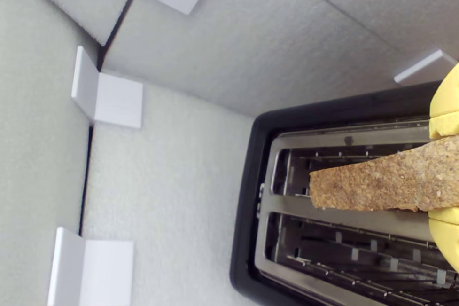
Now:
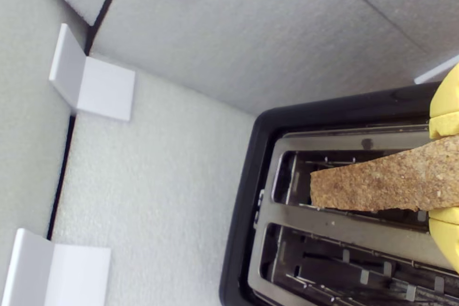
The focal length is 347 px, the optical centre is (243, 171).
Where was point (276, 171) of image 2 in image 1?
[273, 167]
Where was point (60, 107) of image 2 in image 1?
[81, 120]
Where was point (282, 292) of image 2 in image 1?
[284, 269]
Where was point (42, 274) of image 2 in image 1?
[77, 266]
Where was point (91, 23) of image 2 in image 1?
[103, 44]
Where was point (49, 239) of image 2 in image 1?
[80, 235]
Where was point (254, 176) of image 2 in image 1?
[255, 173]
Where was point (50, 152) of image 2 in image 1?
[77, 161]
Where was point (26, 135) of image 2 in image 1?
[57, 147]
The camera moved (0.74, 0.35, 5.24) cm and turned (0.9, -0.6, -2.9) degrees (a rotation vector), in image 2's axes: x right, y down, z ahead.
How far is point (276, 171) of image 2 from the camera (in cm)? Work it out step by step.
Match in image 1: (273, 167)
Lens distortion: small
Corrected for the turn = (273, 167) rotated by (-0.9, 0.6, 2.9) degrees = (277, 174)
Parallax in y = 174 - 171 = 3 px, too small to triangulate
Depth by eye ≈ 35.5 cm
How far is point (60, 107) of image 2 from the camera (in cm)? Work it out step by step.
Match in image 1: (81, 120)
Lens distortion: small
Corrected for the turn = (81, 120) rotated by (-0.9, 0.6, 2.9) degrees = (88, 118)
Parallax in x = 88 - 60 = 28 px
Pixels from centre = 88 - 243 = -155 px
Depth = (focal length × move right - pixels from centre × move ahead) / parallax = (347 × 0.74 - (-155) × 5.24) / 28 = (256.78 - (-812.2)) / 28 = 1068.98 / 28 = 38.2 cm
